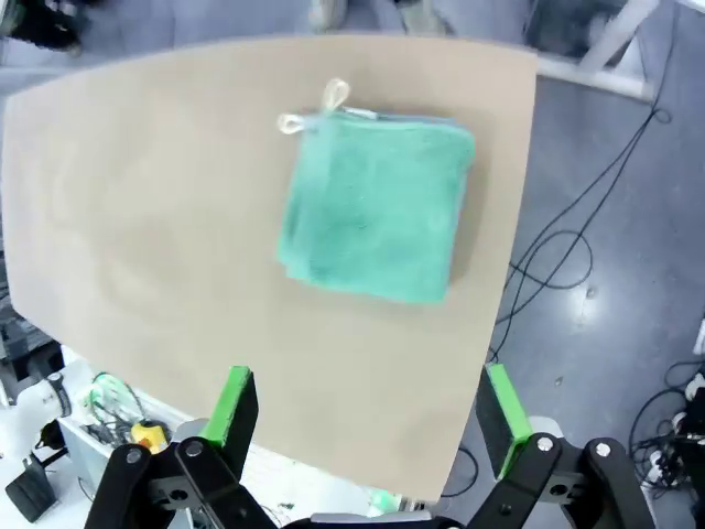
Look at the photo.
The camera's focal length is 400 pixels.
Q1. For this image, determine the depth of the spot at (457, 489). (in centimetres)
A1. approximately 149.4 centimetres

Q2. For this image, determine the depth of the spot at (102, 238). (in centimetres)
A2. approximately 62.0 centimetres

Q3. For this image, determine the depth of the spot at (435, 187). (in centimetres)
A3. approximately 38.1 centimetres

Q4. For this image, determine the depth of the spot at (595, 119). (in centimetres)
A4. approximately 106.0 centimetres

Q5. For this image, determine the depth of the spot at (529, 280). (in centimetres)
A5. approximately 126.1 centimetres

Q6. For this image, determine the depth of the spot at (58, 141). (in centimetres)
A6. approximately 61.9 centimetres

